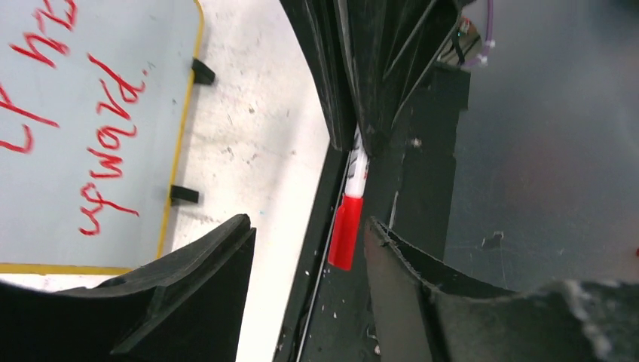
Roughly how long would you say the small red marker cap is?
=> about 0.038 meters
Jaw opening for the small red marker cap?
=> about 0.013 meters
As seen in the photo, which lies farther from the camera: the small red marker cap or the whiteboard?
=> the whiteboard
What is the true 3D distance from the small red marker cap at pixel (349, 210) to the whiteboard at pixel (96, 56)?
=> about 0.229 meters
